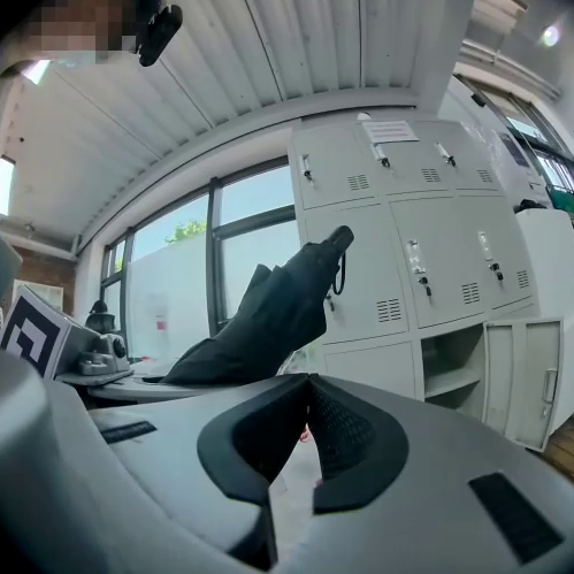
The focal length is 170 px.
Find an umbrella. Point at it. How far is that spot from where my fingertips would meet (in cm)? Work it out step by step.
Where the fingertips would meet: pixel (299, 366), depth ≈ 10.7 cm
Umbrella: pixel (269, 320), depth ≈ 13.2 cm
Ahead = object depth - fingertip depth = 13.2 - 10.7 = 2.5 cm
Right of the fingertips ≈ -2.4 cm
Down from the fingertips ≈ -2.5 cm
Straight-line distance = sqrt(ahead^2 + right^2 + down^2) = sqrt(2.5^2 + (-2.4)^2 + (-2.5)^2) = 4.3 cm
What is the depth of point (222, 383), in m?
0.103
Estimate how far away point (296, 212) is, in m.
0.567
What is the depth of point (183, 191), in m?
1.564
